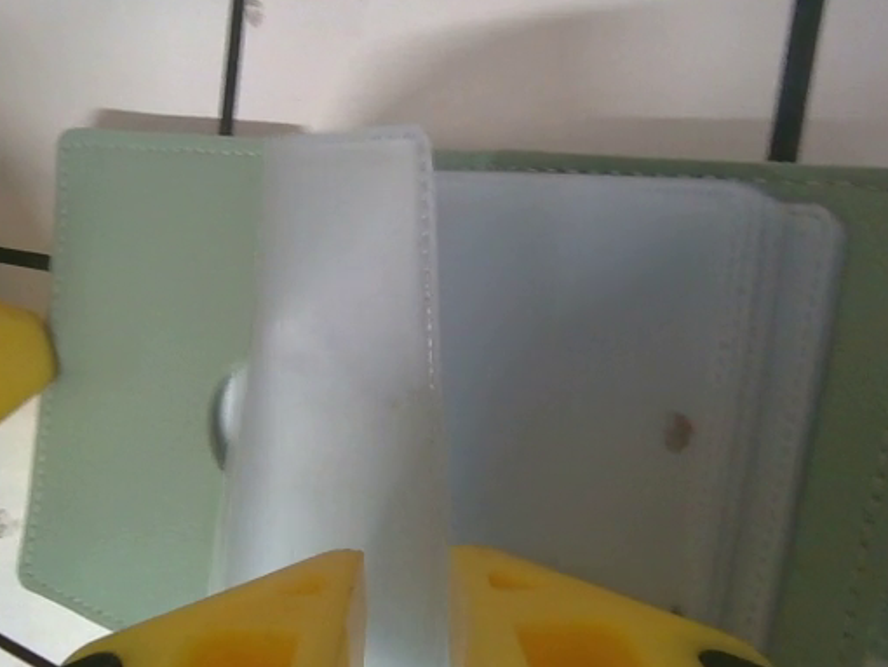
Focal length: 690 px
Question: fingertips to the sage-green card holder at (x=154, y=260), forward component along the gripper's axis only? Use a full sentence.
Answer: To be level with the sage-green card holder at (x=154, y=260), the gripper must still advance 6.5 cm.

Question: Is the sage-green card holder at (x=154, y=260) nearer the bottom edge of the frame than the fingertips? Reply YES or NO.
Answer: NO.

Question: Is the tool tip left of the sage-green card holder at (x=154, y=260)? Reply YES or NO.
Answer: NO

